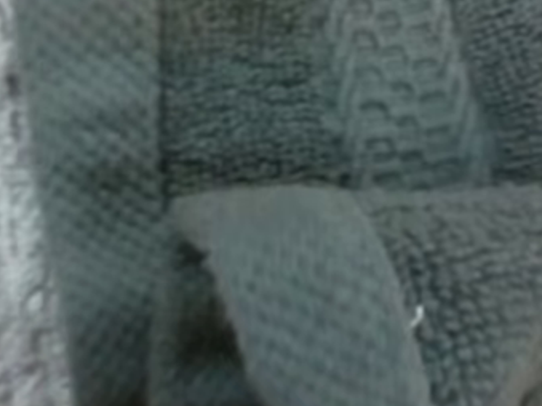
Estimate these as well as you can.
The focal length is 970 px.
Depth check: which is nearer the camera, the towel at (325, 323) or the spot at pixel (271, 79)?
the towel at (325, 323)
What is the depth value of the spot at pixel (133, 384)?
10.1 centimeters
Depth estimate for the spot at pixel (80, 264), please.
10.2 centimeters
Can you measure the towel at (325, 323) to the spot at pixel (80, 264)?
3.0 centimeters
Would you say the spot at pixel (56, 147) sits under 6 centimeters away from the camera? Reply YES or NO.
NO
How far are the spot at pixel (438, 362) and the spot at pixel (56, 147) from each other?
4.6 centimeters
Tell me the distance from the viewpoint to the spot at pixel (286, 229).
9.3 centimeters
